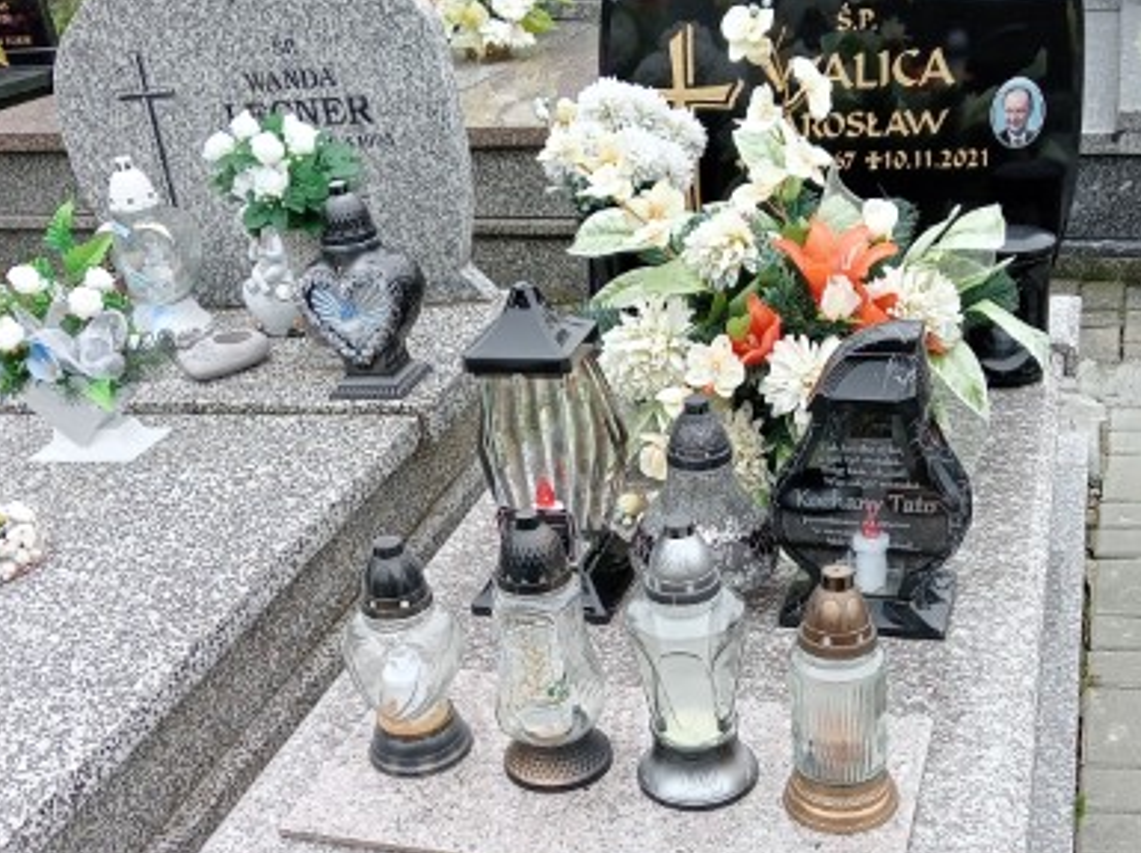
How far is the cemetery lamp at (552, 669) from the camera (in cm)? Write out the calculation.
Edges: (522, 514), (563, 792)
Real span ≈ 30.6 cm
Span in pixels = √((563 - 522)² + (792 - 514)²) = 281 px
Focal length ≈ 1530 px
Distance = focal length · real span / span in pixels = 1530 · 30.6 / 281 = 166.6 cm
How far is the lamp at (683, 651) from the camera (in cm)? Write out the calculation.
Edges: (676, 526), (700, 812)
Real span ≈ 30.3 cm
Span in pixels = √((700 - 676)² + (812 - 526)²) = 287 px
Distance = focal length · real span / span in pixels = 1530 · 30.3 / 287 = 161.5 cm
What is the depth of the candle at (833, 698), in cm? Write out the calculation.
Edges: (841, 562), (839, 834)
Real span ≈ 27.7 cm
Span in pixels = √((841 - 839)² + (834 - 562)²) = 272 px
Distance = focal length · real span / span in pixels = 1530 · 27.7 / 272 = 155.8 cm
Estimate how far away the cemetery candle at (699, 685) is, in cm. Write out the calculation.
Edges: (677, 526), (700, 811)
Real span ≈ 30.2 cm
Span in pixels = √((700 - 677)² + (811 - 526)²) = 286 px
Distance = focal length · real span / span in pixels = 1530 · 30.2 / 286 = 161.6 cm
